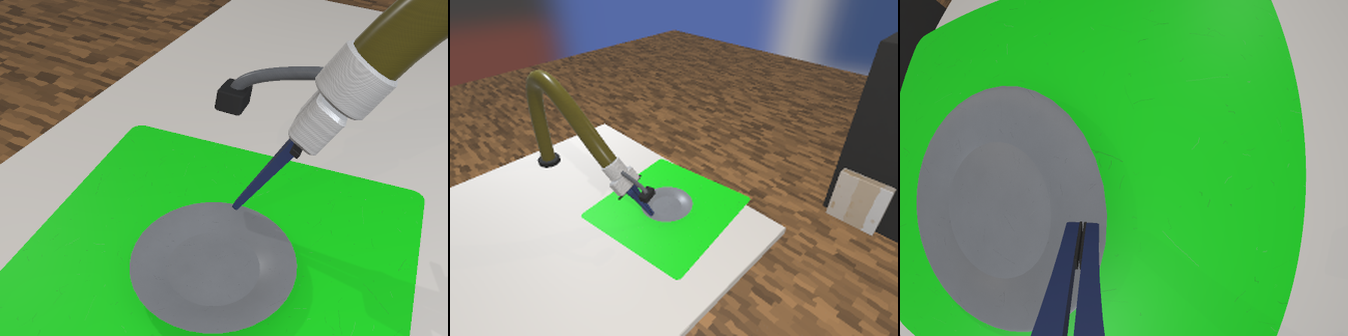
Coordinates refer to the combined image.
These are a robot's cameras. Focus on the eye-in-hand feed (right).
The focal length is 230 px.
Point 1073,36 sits 156 millimeters from the camera.
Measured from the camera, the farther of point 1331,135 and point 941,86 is point 941,86.
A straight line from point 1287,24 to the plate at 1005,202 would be 267 millimeters long.
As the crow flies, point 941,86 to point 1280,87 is 308 millimeters.
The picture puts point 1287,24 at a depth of 132 millimeters.
